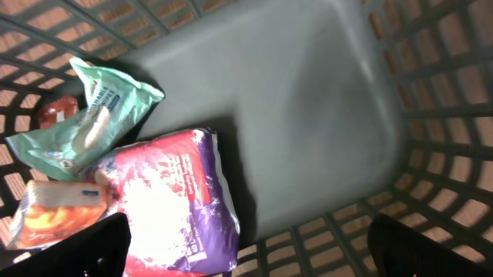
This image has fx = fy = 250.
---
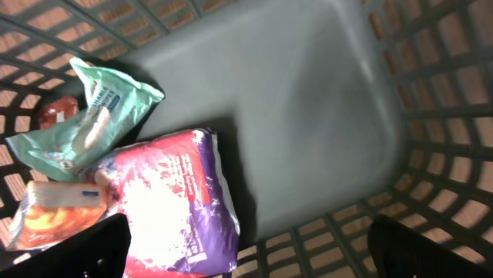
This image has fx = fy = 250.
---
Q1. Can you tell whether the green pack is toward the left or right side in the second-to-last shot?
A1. Left.

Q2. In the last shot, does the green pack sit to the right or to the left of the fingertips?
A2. Left.

